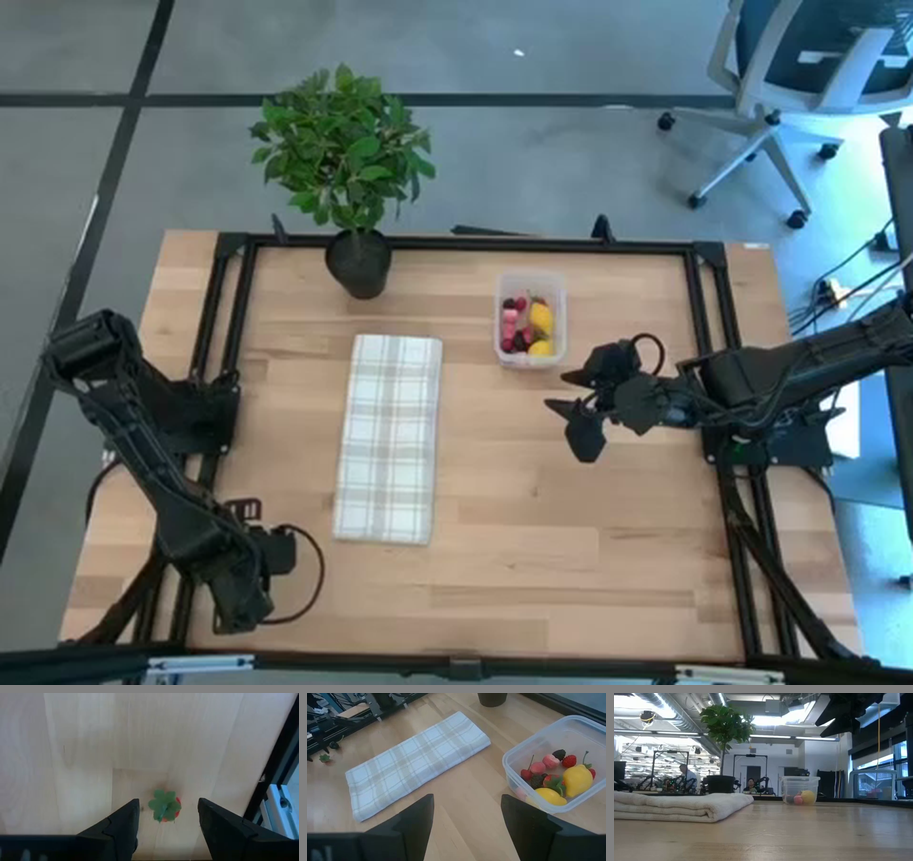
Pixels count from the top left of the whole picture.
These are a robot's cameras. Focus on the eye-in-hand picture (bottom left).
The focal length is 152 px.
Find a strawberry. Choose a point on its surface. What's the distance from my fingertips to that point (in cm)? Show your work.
Where the fingertips would meet: at (164, 805), depth ≈ 11.0 cm
Strawberry: at (165, 805), depth ≈ 12.9 cm
Forward = object depth - fingertip depth = 12.9 - 11.0 = 1.9 cm
Right of the fingertips ≈ 0.2 cm
Down from the fingertips ≈ 0.4 cm
Total distance = √(forward² + right² + down²) = √(1.9² + 0.2² + 0.4²) = 2.0 cm
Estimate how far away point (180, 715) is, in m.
0.117
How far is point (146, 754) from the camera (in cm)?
12.6
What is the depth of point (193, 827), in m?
0.163
